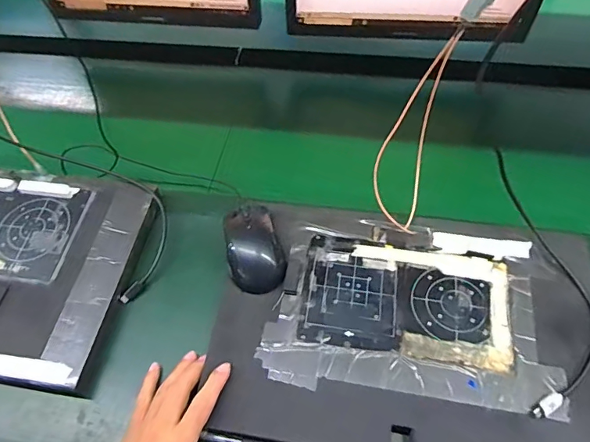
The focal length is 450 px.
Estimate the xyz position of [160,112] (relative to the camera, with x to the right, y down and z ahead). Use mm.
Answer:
(-287, -230, 952)

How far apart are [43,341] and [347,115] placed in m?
0.629

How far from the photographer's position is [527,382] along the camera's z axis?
16.60 inches

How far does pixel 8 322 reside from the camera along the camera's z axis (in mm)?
467

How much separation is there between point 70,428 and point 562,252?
54.0 centimetres

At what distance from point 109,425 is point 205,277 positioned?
183 mm

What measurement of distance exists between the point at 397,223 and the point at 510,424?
229mm

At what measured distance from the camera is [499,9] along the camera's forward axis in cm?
67.9

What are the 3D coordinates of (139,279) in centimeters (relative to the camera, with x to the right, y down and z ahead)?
(-17.9, 6.8, 50.9)

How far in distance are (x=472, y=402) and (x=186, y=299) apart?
0.317 meters

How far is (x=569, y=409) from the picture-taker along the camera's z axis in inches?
16.11

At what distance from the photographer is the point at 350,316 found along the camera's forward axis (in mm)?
466

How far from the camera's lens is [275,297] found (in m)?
0.477

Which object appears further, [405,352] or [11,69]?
[11,69]

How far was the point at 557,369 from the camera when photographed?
42.9cm

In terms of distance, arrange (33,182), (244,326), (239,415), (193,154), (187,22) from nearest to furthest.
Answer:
(239,415)
(244,326)
(33,182)
(193,154)
(187,22)

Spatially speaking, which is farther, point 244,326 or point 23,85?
point 23,85

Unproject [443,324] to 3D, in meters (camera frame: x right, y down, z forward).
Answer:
(0.151, 0.106, 0.460)

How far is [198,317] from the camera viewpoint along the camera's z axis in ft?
1.681

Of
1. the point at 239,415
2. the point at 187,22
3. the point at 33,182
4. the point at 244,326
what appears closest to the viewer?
the point at 239,415

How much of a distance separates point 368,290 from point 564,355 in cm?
19.3

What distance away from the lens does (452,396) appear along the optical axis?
0.418 meters

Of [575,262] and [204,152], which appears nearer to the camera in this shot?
[575,262]
